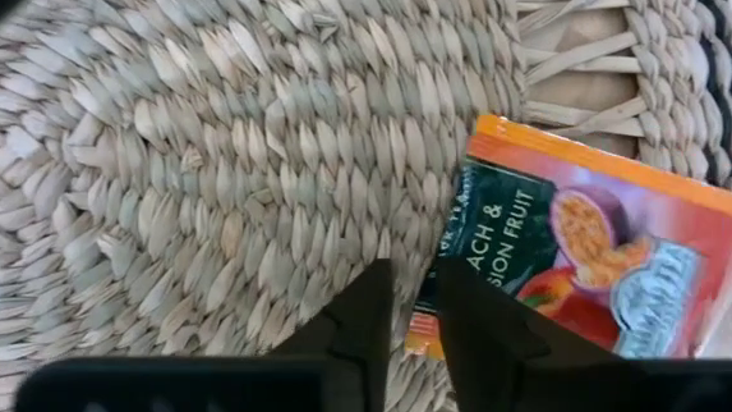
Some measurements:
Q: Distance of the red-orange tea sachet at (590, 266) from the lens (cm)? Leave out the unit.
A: 9.4
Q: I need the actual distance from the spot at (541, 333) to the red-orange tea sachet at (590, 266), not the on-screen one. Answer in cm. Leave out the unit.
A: 3.8
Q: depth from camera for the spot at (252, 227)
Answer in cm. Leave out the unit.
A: 8.8
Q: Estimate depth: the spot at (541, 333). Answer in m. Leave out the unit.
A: 0.066
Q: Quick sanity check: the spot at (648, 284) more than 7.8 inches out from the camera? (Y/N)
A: N
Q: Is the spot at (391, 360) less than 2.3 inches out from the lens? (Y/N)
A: N
